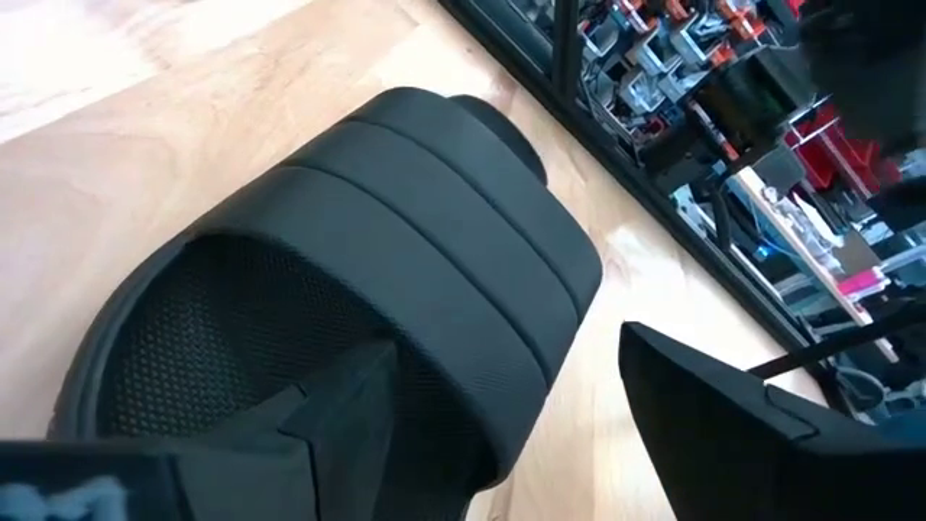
The strap at pixel [473, 295] — how much sideways and how much up or down to line up?
left: 0.008 m / up: 0.008 m

By how much should the gripper move forward to bring its tips level with the strap at pixel [473, 295]?
0.007 m

